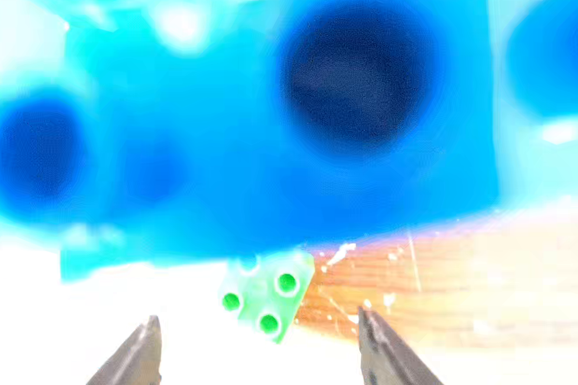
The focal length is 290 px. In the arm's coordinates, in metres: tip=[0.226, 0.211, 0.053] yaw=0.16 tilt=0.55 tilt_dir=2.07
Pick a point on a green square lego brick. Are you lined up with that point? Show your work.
Green square lego brick: pixel (265, 285)
Going straight down, the gripper lands at: (262, 311)
Error right in the image ≈ 0.001 m
Error up in the image ≈ 0.010 m
Image right, in the arm's axes = (cos(yaw), sin(yaw)) = (cos(0.16), sin(0.16)) = (0.987, 0.159)
Image up, in the arm's axes = (-sin(yaw), cos(yaw)) = (-0.159, 0.987)
Move = error right × image right + error up × image up = 0.001 × (0.987, 0.159) + 0.010 × (-0.159, 0.987) = (-0.001, 0.010) m
New position = tip + move = (0.226, 0.211) + (-0.001, 0.010) = (0.225, 0.221) m
Length of the move = √((-0.001)² + 0.010²) = 0.010 m
Lined up (within 0.02 m)? 0.010 < 0.02, so yes
